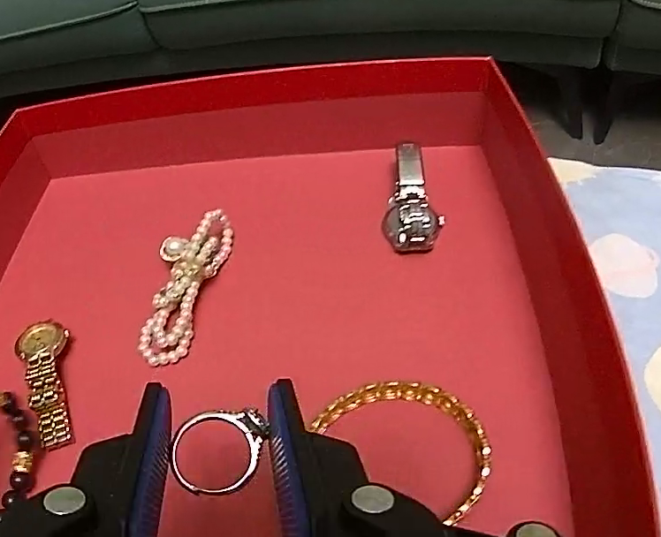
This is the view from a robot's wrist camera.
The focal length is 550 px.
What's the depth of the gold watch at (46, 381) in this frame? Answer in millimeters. 179 millimeters
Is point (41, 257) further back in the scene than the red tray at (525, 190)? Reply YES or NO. YES
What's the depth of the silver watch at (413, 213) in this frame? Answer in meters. 0.212 meters
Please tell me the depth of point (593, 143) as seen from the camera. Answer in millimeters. 863 millimeters
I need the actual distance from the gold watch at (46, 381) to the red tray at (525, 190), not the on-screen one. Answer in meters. 0.196 meters
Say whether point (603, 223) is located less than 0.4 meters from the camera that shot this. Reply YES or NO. YES
